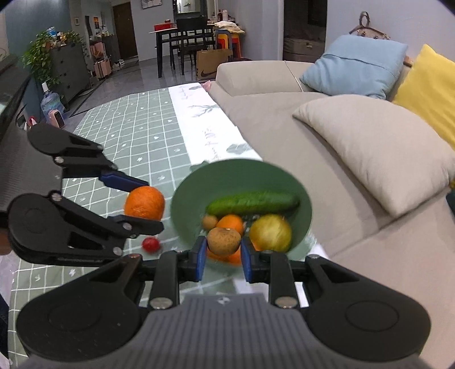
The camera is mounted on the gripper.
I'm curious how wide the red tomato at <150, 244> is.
2.8cm
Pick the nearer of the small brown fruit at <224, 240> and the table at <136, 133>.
The small brown fruit
